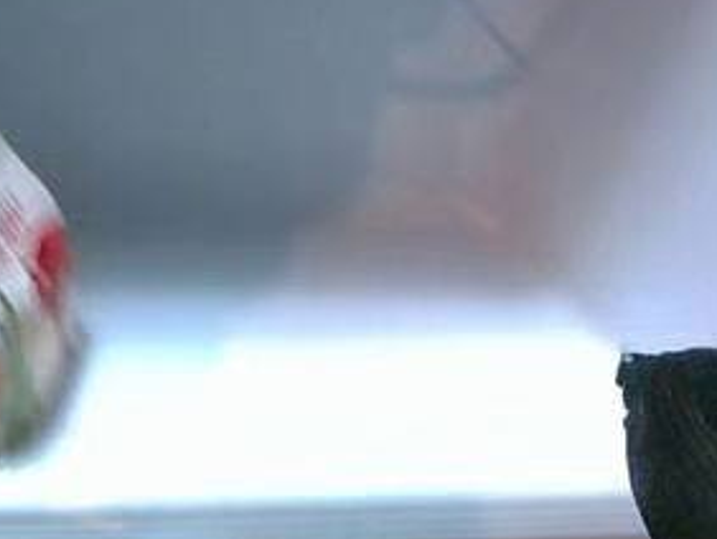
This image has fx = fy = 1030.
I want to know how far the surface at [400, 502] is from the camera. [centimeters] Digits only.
28.9
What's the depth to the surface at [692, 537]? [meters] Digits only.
0.092
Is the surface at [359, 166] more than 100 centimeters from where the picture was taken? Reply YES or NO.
NO
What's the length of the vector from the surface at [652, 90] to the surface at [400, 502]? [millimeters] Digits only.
181
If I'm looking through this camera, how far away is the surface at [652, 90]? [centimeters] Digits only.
38.0
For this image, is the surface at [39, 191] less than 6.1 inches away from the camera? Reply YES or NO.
NO
